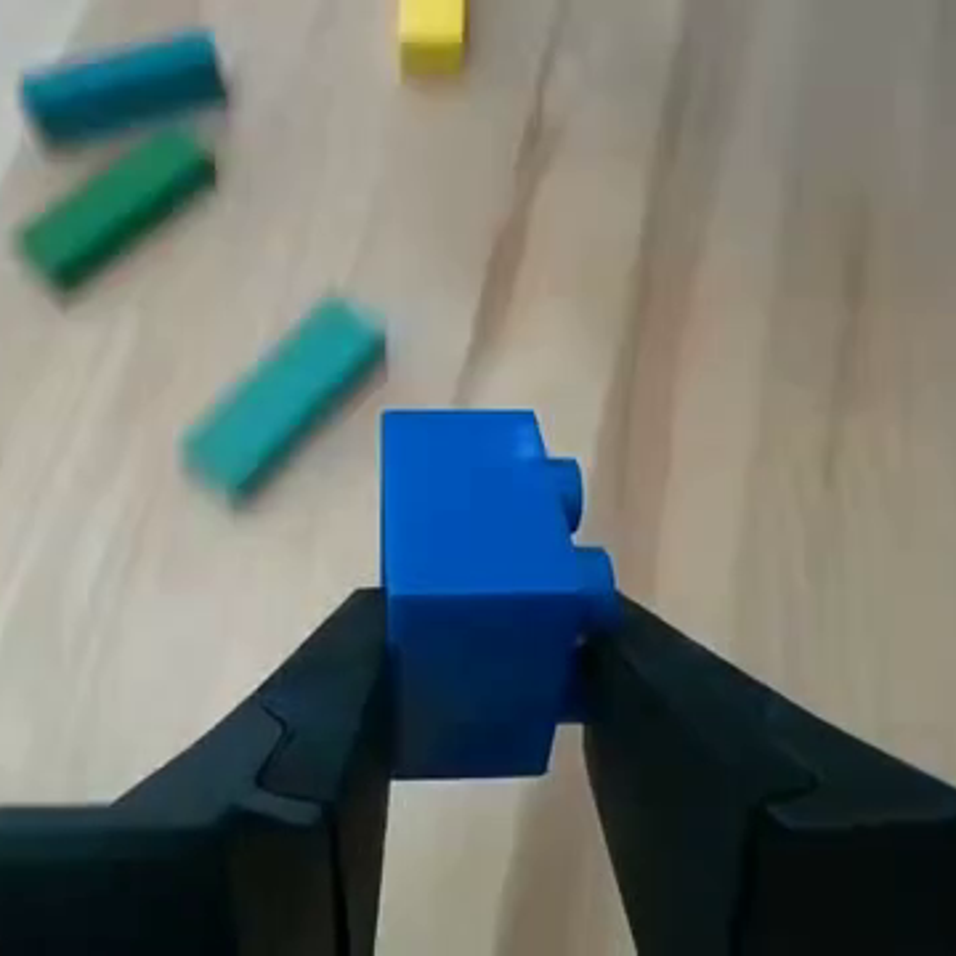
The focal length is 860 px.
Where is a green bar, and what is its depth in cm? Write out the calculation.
Location: (94, 224)
Endpoints: (37, 266), (198, 145)
Size in the image = √((198 − 37)² + (266 − 145)²) = 201 px
Physical size ≈ 7.1 cm
Depth = focal length × physical size ÷ size in the image = 860 × 7.1 ÷ 201 = 30.4 cm
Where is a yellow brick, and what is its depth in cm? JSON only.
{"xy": [423, 65], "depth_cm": 32.7}
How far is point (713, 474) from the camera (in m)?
0.268
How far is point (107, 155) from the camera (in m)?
0.324
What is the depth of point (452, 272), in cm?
29.9
